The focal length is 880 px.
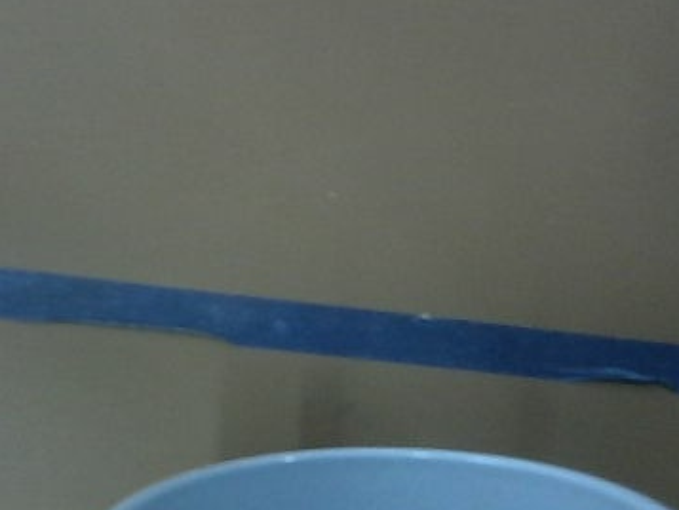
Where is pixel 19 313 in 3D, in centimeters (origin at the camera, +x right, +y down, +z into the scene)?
(-6.1, 1.1, 16.6)

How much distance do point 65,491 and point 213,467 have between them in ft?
0.11

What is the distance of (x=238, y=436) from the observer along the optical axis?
169mm

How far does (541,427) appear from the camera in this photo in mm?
175

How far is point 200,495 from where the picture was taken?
151 millimetres

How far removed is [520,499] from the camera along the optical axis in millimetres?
155

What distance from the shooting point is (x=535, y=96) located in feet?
0.58

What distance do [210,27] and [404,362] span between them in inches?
2.95

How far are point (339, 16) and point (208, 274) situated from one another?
0.06m

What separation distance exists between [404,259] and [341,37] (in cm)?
4.5

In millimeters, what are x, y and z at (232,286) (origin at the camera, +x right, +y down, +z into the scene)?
(-21, 6, 170)

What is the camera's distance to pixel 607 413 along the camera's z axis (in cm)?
17.7

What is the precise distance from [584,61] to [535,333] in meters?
0.06

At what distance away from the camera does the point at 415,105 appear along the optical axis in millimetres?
176

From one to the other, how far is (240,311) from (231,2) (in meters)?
0.06

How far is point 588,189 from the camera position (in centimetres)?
17.8

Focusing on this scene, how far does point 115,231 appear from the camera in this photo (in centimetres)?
16.9

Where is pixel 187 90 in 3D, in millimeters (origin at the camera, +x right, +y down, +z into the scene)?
(-29, -32, 171)
